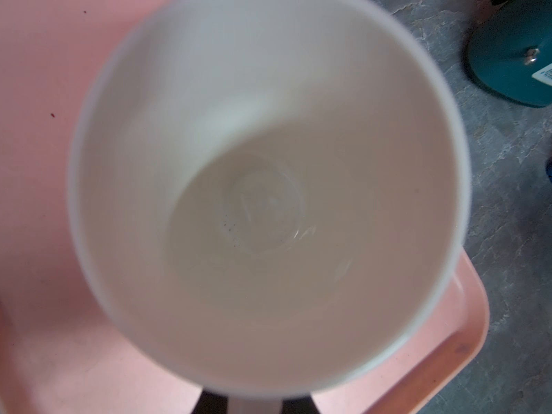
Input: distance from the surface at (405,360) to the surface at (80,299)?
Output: 20.9 centimeters or so.
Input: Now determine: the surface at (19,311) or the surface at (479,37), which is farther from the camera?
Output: Looks like the surface at (479,37).
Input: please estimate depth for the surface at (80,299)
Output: Looks like 12.3 centimeters.
